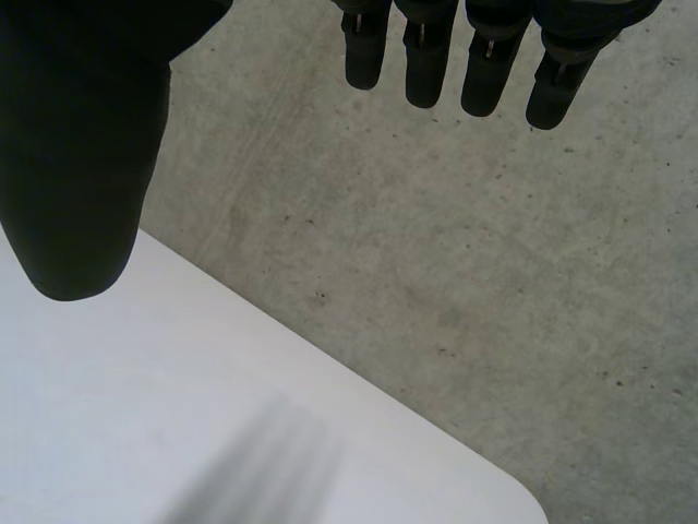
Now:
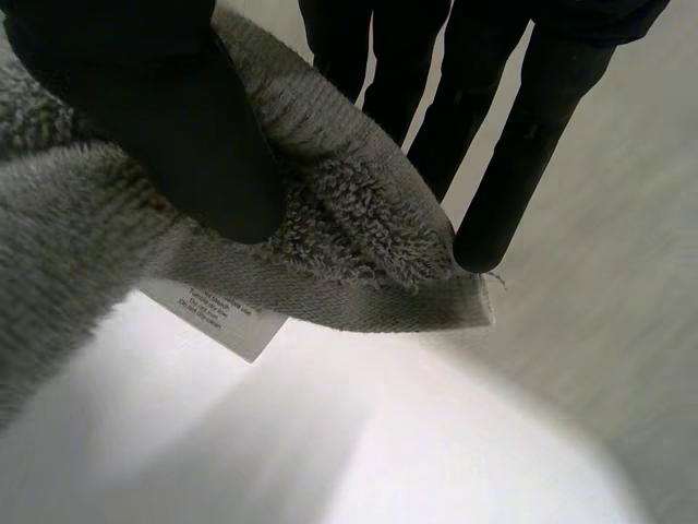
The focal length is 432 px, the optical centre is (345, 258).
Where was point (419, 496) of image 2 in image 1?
out of view
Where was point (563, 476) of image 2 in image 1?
[503, 508]
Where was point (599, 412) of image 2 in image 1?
[539, 445]
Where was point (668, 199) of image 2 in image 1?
[588, 256]
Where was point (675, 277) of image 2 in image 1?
[598, 324]
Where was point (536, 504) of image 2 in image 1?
out of view
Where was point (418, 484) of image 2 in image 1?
out of view
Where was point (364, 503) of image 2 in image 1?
out of view
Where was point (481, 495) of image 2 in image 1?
out of view
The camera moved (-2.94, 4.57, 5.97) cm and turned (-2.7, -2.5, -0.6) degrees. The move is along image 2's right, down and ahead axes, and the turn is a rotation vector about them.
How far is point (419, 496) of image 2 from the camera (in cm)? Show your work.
In image 1: out of view, so can't triangulate
Depth by eye ≈ 33.3 cm
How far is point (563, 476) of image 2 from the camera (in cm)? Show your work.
In image 1: (503, 508)
Lens distortion: small
Corrected for the turn = (503, 508) rotated by (2.7, 2.5, 0.6) degrees = (518, 487)
Parallax in x = 518 − 563 = -45 px
Pixels from centre = 518 − 345 = 173 px
Depth = (focal length × move right − pixels from centre × move ahead) / parallax = (432 × (-2.94) − 173 × 5.97) / (-45) = (-1270.08 − 1032.81) / (-45) = -2302.89 / (-45) = 51.2 cm
